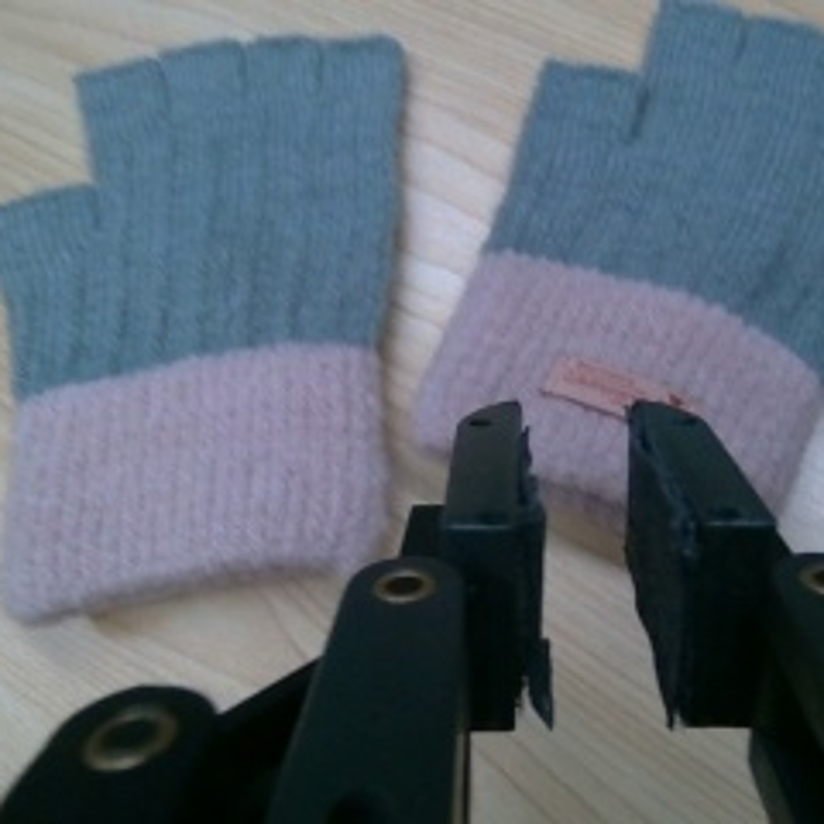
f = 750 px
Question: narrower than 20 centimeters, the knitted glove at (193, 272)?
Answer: yes

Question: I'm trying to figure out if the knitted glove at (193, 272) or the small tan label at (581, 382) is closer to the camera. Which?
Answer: small tan label

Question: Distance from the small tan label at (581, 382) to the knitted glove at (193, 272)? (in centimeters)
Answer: 10.6

